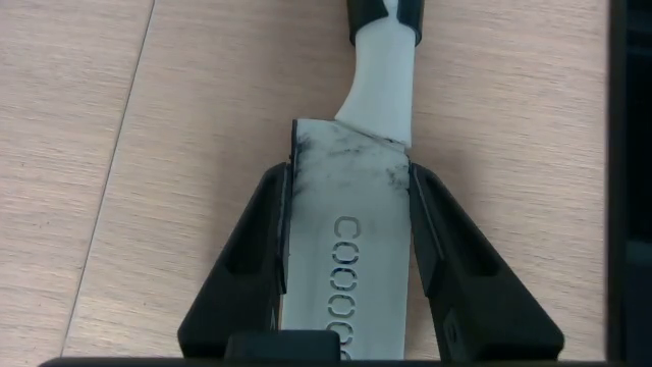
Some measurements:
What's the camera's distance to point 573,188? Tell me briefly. About 142 mm from the camera.
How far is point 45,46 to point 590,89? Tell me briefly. ~255 mm
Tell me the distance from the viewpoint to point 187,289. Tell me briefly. 134 mm, roughly.
